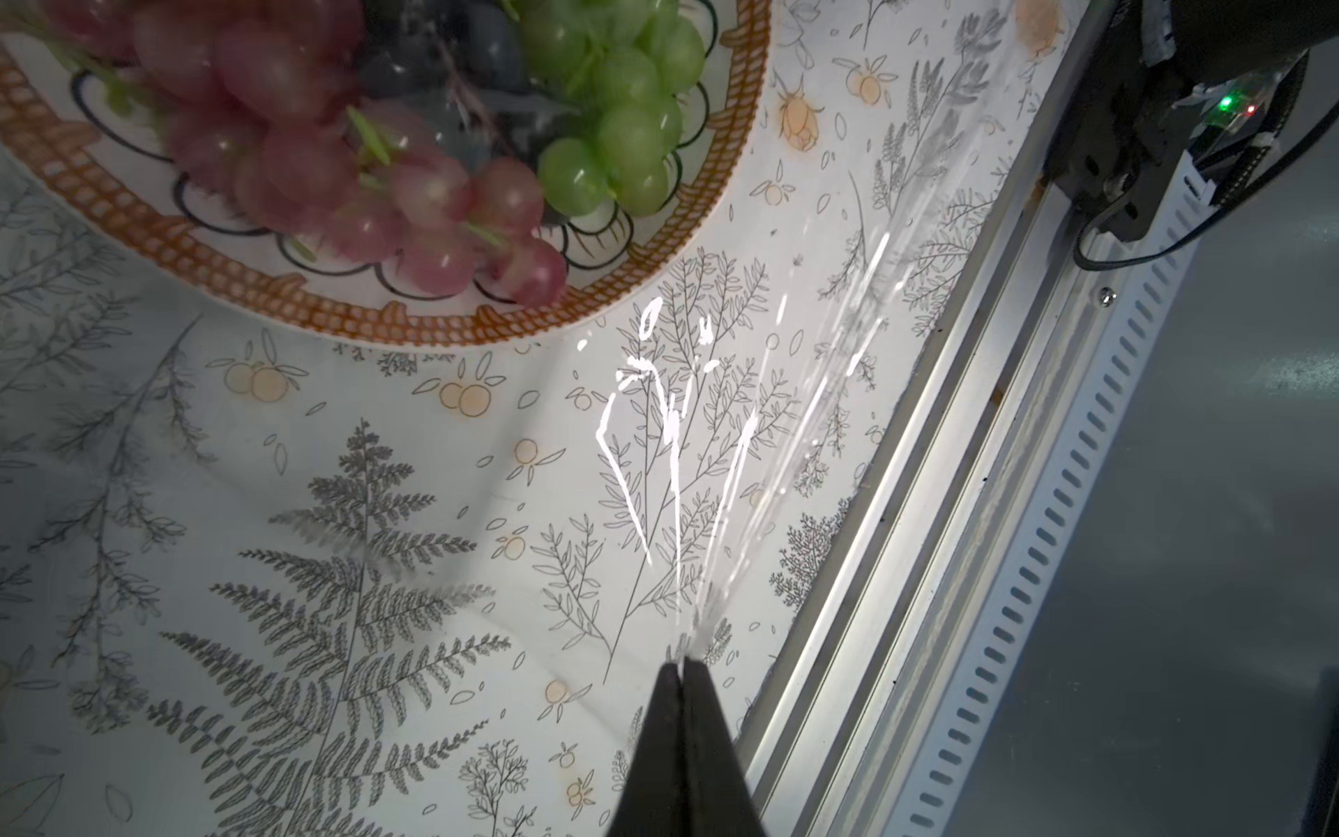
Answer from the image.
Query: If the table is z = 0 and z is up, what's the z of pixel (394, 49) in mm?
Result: 43 millimeters
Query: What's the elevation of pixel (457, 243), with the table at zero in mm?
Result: 40 millimeters
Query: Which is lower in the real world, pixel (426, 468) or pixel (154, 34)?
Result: Pixel (426, 468)
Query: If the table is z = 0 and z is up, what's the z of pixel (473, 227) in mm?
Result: 44 millimeters
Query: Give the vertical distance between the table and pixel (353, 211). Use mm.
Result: 45 millimeters
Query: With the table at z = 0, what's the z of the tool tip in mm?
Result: 93 millimeters
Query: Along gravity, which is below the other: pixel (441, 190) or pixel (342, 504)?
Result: Pixel (342, 504)
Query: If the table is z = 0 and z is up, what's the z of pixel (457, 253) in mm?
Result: 37 millimeters
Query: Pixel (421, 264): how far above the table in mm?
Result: 34 millimeters
